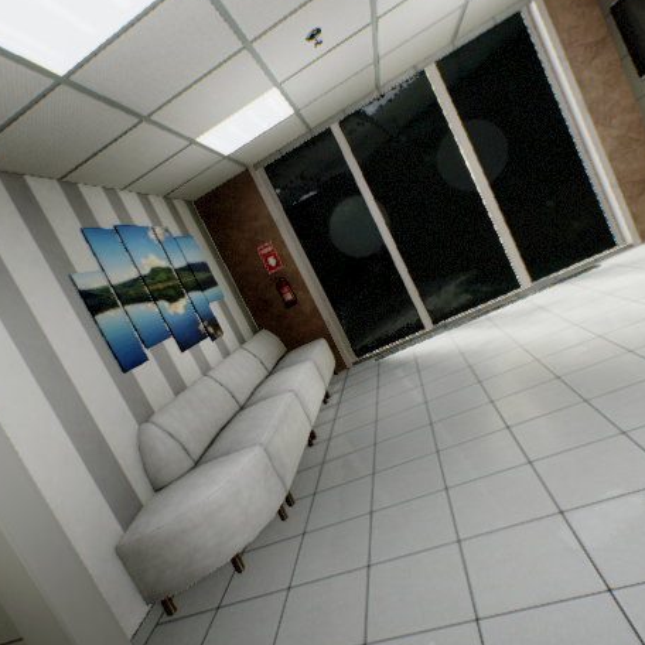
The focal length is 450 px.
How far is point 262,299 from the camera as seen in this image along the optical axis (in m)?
6.91

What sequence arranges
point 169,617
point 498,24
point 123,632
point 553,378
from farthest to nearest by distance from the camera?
point 498,24
point 553,378
point 169,617
point 123,632

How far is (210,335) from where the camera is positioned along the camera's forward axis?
17.3 feet

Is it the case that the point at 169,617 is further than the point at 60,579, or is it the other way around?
the point at 169,617

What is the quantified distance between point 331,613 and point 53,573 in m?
1.50

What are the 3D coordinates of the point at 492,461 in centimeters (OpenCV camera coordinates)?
(105, 88, 292)

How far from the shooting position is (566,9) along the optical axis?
228 inches

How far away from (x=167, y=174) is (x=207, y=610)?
437 cm

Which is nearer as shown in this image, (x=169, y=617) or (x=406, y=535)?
(x=406, y=535)

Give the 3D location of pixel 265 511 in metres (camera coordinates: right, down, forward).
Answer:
(-0.41, 1.31, 3.06)

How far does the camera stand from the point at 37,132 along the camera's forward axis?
3.02 metres

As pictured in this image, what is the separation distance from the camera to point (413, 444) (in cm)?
360

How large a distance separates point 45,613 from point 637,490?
9.77ft

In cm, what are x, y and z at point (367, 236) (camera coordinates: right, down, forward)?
(61, -122, 673)

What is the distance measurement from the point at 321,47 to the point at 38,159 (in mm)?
2605

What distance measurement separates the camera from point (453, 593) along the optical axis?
6.74 feet

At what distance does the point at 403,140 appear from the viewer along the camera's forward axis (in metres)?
6.43

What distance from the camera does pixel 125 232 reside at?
177 inches

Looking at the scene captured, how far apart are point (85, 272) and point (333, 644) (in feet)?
10.5

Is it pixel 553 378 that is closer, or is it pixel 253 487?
pixel 253 487

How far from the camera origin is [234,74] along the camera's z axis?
3.76m

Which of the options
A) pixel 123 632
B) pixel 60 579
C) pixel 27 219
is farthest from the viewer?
pixel 27 219

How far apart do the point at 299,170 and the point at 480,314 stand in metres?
3.25
